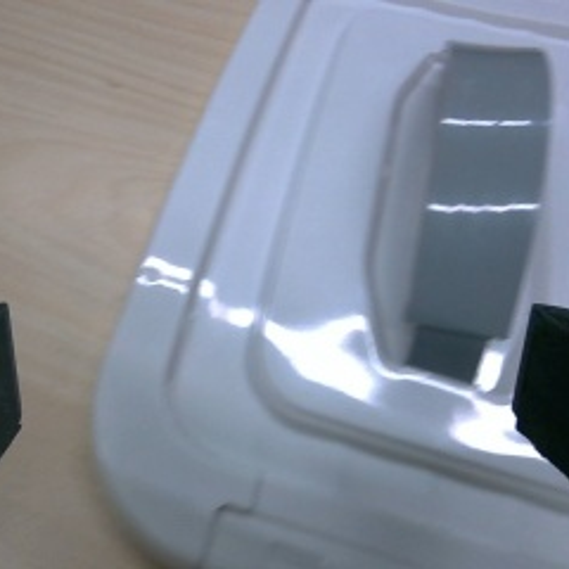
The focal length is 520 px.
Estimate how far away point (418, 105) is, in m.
0.182
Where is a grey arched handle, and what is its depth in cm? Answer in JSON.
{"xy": [494, 105], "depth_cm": 12.4}
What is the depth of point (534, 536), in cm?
12.4
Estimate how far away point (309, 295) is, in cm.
14.3
